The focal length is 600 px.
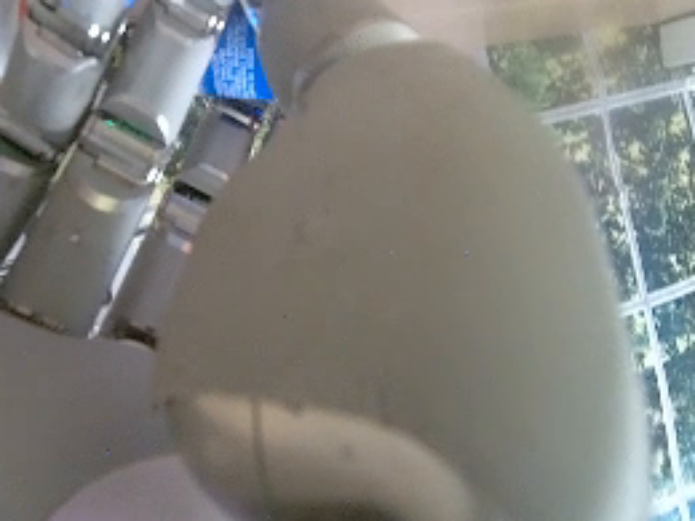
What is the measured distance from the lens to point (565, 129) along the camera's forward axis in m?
0.649

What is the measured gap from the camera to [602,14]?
1.768 ft

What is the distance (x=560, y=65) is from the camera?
2.109ft

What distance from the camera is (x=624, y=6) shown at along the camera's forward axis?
517mm

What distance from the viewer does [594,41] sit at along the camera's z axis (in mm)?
660

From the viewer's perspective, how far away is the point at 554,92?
64.2 cm

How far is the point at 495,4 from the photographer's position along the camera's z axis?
396 mm
